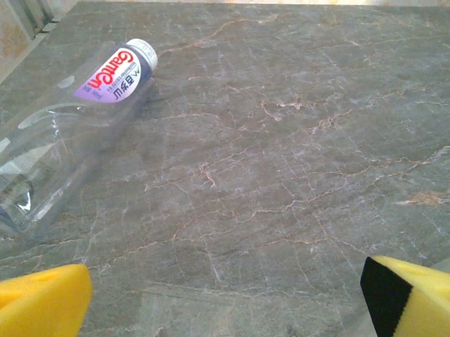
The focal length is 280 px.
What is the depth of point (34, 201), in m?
0.18
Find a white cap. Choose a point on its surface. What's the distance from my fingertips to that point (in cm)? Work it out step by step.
Where the fingertips would meet: pixel (225, 271), depth: about 9.4 cm
White cap: pixel (143, 47), depth: about 24.2 cm
Ahead = object depth - fingertip depth = 24.2 - 9.4 = 14.8 cm
Right of the fingertips: about -7.0 cm
Down from the fingertips: about -14.2 cm
Total distance = sqrt(ahead^2 + right^2 + down^2) = sqrt(14.8^2 + (-7.0)^2 + (-14.2)^2) = 21.7 cm
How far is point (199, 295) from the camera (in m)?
0.15
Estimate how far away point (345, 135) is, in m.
0.23
